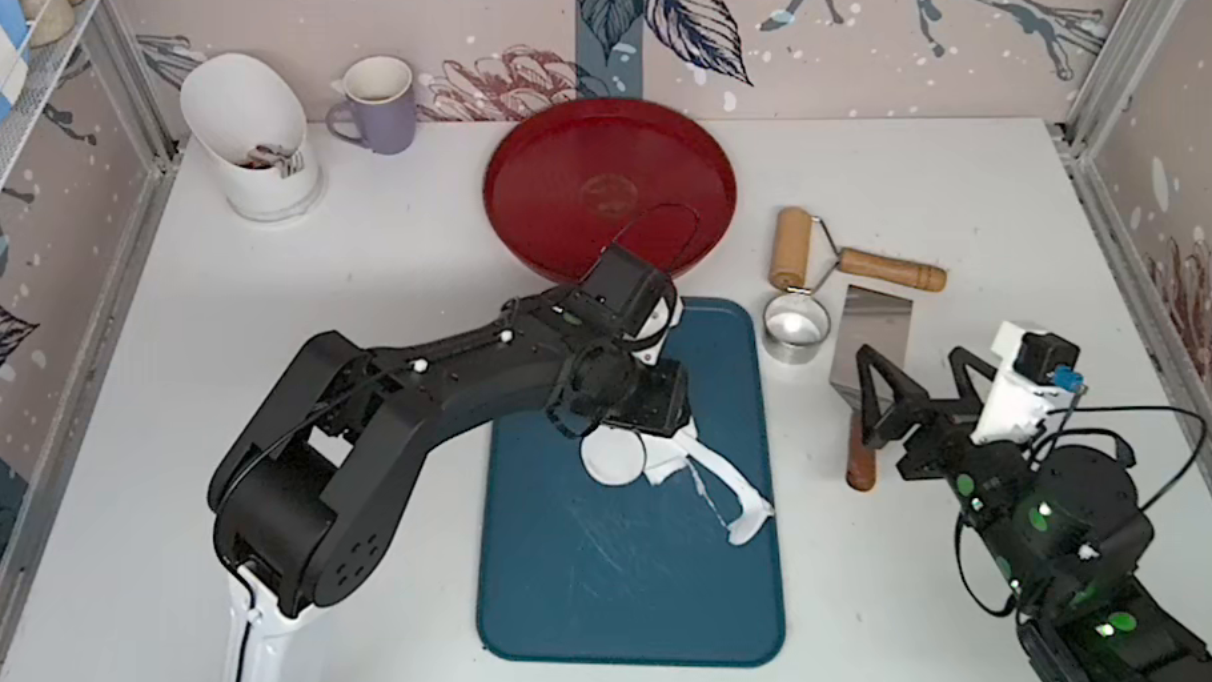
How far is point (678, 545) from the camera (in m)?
0.893
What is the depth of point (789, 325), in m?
1.048
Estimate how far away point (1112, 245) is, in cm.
116.9
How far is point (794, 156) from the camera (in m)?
1.212
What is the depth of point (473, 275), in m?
1.131
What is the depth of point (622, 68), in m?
1.225
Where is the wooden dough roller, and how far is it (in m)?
(791, 228), 1.115 m
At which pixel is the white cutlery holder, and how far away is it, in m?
(249, 116), 1.098 m
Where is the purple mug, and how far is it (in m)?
(382, 88), 1.180 m
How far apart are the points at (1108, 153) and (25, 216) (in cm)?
129.4
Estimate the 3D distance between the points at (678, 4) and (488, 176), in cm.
31.0
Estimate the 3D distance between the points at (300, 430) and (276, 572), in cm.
7.6
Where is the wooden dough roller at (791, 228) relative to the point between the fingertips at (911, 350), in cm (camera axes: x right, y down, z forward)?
-2.7, -9.7, 31.9
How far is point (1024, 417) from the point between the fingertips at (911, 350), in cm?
12.0
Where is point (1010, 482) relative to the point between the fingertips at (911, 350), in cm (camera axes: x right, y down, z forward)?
3.0, 7.8, -11.2
